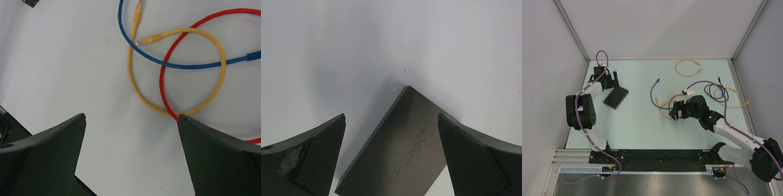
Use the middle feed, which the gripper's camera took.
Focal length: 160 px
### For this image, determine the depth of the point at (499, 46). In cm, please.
21.9 centimeters

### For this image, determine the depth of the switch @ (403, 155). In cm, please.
19.5 centimeters

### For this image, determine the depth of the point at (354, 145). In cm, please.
21.0 centimeters

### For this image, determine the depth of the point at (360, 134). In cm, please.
21.0 centimeters

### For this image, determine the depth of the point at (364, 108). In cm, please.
20.7 centimeters

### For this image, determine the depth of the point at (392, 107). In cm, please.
19.4 centimeters

